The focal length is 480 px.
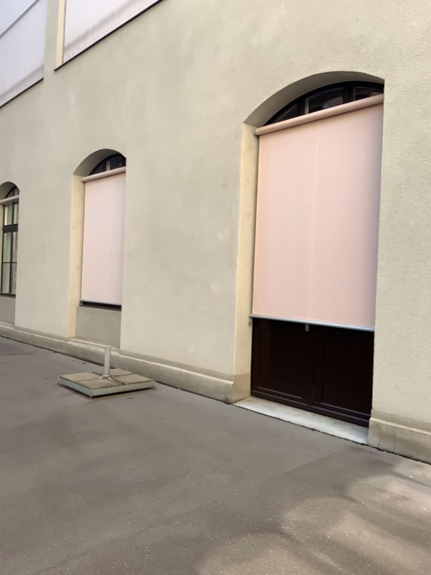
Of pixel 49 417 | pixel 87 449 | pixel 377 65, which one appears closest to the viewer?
pixel 87 449

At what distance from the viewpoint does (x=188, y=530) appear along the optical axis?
105 inches

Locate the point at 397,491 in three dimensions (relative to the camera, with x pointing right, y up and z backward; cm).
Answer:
(120, -137, -321)

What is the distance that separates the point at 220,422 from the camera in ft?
15.1

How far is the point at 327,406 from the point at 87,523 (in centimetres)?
281

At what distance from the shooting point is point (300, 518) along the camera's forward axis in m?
2.79

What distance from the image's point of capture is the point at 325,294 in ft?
15.8

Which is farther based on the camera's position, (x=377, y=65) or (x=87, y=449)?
(x=377, y=65)

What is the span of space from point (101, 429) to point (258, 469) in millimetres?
1519

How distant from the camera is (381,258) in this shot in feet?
13.4

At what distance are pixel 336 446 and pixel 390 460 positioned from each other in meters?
0.45

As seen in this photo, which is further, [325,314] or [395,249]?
[325,314]

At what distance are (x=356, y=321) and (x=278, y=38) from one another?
300cm

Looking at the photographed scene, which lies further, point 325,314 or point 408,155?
point 325,314

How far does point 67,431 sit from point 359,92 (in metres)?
4.13

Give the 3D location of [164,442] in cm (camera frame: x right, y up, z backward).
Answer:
(-43, -130, -399)

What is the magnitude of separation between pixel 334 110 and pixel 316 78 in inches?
13.6

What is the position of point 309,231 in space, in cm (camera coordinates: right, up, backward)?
(96, 56, -495)

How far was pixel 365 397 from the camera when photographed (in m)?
4.82

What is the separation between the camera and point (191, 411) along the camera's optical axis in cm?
494

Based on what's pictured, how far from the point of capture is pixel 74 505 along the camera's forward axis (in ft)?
9.47

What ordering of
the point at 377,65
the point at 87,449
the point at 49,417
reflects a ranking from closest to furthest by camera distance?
the point at 87,449 < the point at 377,65 < the point at 49,417

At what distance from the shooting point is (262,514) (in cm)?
284
